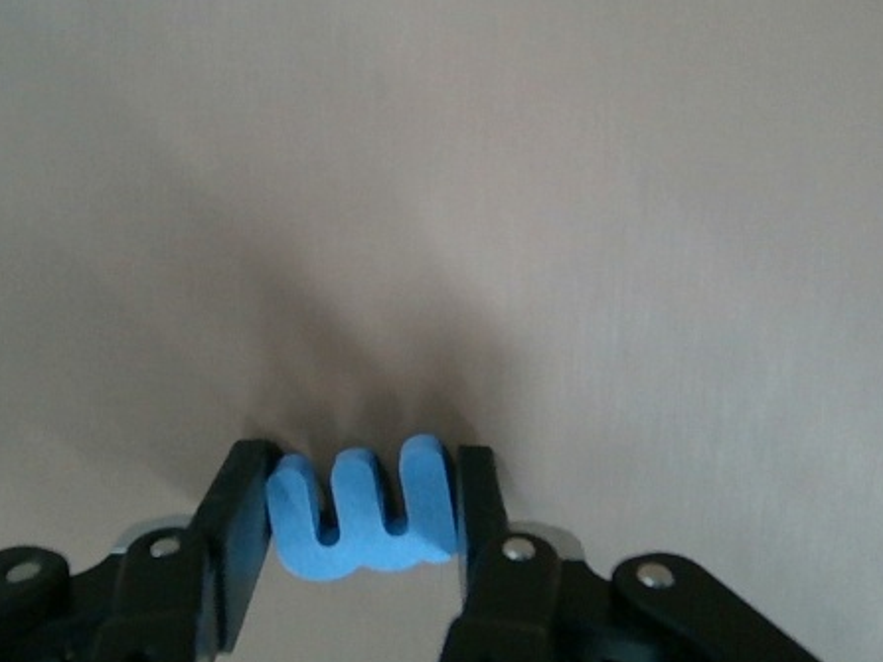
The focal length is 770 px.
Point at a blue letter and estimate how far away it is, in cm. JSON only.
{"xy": [360, 518], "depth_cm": 14.8}
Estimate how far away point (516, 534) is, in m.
0.121
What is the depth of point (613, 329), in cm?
15.7
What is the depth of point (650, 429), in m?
0.160
